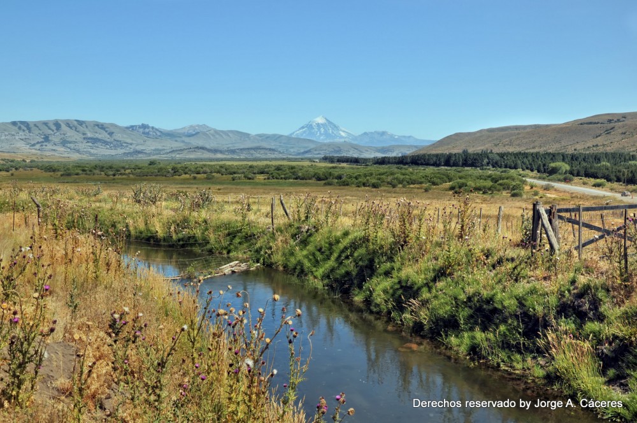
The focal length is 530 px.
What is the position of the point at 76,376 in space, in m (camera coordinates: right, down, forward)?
(-2.79, 1.90, 6.05)

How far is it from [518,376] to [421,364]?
1770 millimetres

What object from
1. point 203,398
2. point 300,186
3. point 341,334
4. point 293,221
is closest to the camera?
point 203,398

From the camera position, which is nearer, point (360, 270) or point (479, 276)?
point (479, 276)

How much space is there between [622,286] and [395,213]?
8.24 metres

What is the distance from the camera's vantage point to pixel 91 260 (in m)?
11.0

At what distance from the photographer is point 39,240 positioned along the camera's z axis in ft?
37.4

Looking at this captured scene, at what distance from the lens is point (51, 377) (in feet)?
20.0

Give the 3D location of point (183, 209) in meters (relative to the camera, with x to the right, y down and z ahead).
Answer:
(-6.16, -0.07, 24.06)

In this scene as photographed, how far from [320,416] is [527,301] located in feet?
23.3

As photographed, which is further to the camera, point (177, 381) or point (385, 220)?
point (385, 220)

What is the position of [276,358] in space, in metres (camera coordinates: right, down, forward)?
(-0.81, 2.80, 10.03)

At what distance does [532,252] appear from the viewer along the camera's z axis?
12.4 meters

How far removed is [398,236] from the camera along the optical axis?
1510cm

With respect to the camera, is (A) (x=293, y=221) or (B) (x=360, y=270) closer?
(B) (x=360, y=270)

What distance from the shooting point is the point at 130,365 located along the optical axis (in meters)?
6.37

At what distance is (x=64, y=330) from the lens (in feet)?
23.1

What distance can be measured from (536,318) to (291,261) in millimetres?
9897

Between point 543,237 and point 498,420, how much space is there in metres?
9.55

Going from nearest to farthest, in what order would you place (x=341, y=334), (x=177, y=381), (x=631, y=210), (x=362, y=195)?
1. (x=177, y=381)
2. (x=341, y=334)
3. (x=631, y=210)
4. (x=362, y=195)

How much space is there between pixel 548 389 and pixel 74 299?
7.70 metres

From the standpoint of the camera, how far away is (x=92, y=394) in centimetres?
614

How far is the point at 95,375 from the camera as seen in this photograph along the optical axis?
643 centimetres
